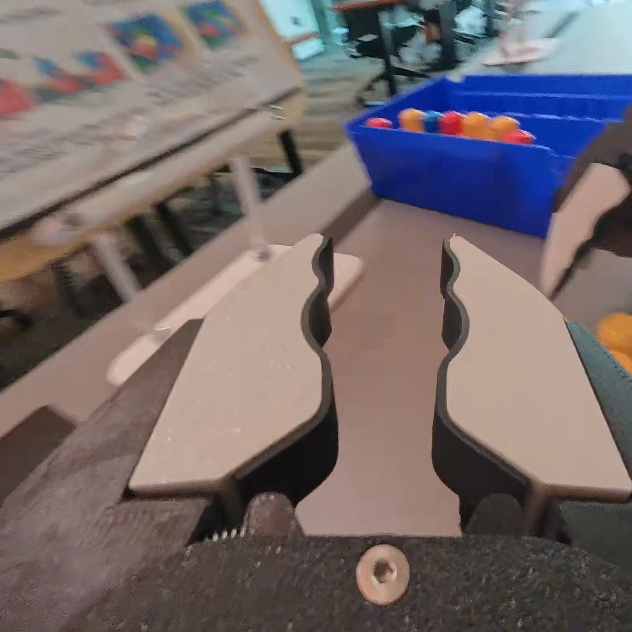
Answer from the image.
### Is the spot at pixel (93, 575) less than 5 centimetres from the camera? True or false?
false

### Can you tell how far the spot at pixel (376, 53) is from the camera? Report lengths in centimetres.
roughly 323 centimetres

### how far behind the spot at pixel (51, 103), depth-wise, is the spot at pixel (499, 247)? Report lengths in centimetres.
roughly 12 centimetres

